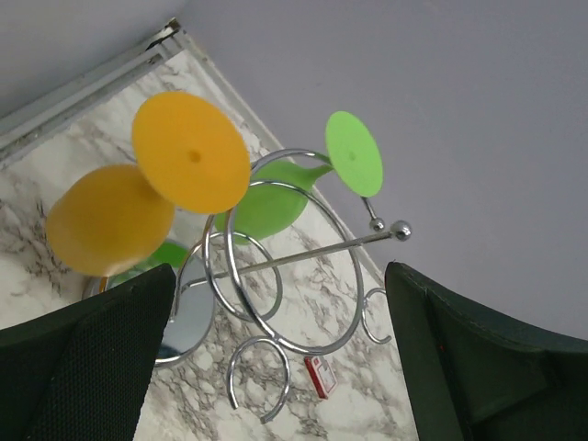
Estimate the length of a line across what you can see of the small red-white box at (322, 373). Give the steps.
Actual span ~ 3.7 cm
Edge pixels: (311, 379), (332, 370)
Apparent span = sqrt((332 - 311)**2 + (379 - 370)**2) = 23 px
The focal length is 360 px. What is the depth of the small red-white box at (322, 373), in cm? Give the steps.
Depth = focal length * actual span / apparent span = 360 * 3.7 / 23 = 57.9 cm
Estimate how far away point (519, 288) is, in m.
0.696
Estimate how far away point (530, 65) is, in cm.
44.2
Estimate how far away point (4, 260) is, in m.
0.319
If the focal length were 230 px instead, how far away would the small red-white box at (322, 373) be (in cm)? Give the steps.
Depth = focal length * actual span / apparent span = 230 * 3.7 / 23 = 37.0 cm
